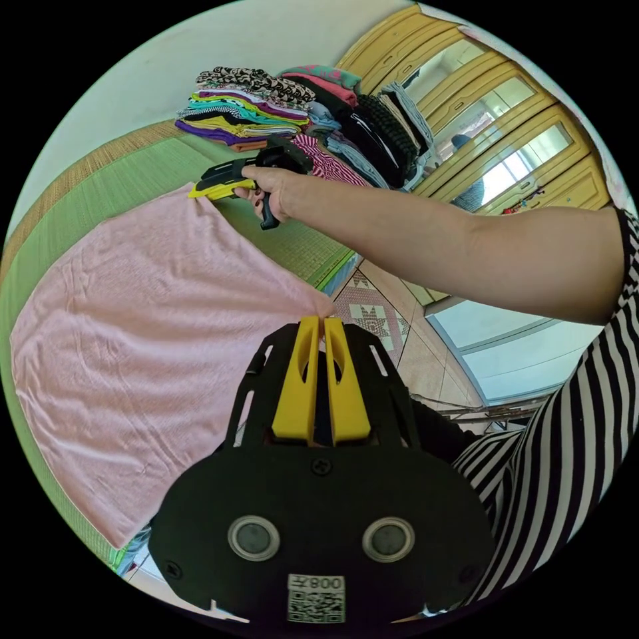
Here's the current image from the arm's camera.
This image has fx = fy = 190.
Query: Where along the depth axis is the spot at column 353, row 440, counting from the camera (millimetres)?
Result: 61
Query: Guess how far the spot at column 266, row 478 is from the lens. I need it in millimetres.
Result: 43
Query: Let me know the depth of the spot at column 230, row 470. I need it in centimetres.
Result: 4
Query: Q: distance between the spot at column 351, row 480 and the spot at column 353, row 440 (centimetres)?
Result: 2
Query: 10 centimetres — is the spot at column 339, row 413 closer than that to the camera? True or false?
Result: True
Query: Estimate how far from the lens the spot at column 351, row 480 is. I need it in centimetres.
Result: 4
